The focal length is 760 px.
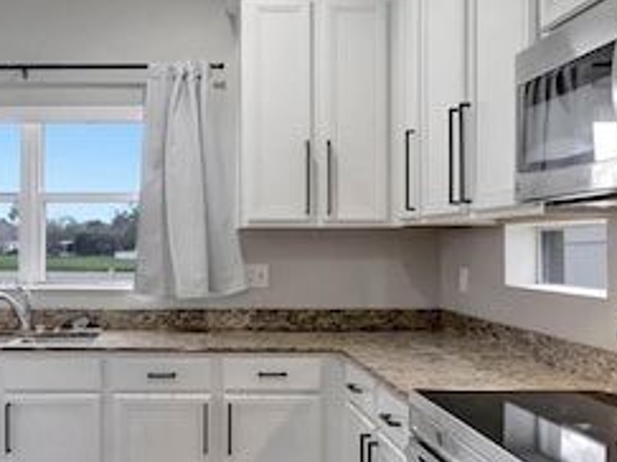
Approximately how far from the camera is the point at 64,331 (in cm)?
337

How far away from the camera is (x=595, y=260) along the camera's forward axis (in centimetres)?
273

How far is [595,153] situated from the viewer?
69.2 inches

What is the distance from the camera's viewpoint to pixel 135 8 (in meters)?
3.56

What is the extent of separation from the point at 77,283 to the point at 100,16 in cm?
129

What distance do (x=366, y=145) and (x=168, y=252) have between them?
39.2 inches

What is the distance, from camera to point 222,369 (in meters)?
3.08

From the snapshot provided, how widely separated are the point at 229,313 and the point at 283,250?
397 millimetres

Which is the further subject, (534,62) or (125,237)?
(125,237)

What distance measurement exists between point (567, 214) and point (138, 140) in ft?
6.75

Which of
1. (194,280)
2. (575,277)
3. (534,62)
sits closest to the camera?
(534,62)

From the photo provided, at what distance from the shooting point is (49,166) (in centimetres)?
360

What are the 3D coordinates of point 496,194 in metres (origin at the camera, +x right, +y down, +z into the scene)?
(0.53, -0.11, 2.40)

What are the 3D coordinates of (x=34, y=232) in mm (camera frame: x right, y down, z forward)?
(-1353, 6, 3579)

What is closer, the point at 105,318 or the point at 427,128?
the point at 427,128

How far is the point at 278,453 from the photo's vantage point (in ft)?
10.2

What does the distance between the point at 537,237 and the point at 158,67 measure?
1756 mm

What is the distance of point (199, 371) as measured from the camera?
10.1 feet

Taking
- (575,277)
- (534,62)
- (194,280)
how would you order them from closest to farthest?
(534,62), (575,277), (194,280)

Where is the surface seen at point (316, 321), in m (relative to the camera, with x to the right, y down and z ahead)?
(0.01, 0.43, 3.69)

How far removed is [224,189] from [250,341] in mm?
724

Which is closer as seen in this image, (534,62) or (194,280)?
(534,62)

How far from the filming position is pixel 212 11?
360 centimetres
